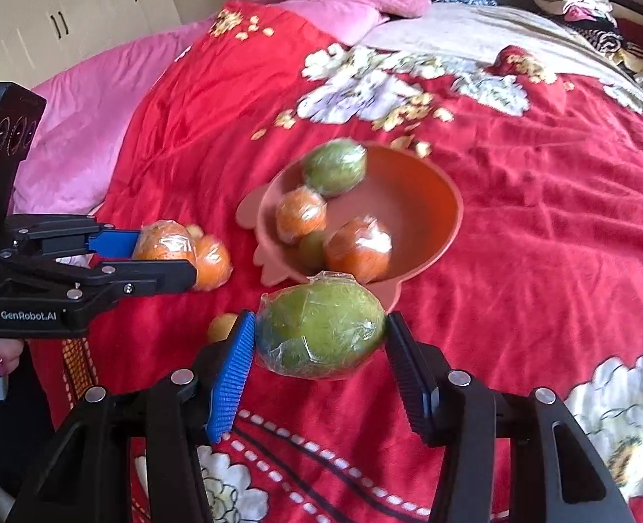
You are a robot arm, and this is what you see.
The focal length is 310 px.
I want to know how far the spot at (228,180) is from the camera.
27.4 cm
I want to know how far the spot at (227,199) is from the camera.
26.2 cm
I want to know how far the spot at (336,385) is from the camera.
15.5 cm
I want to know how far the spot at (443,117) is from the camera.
26.1 cm
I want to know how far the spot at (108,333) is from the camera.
19.8 cm
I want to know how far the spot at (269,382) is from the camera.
16.6 cm
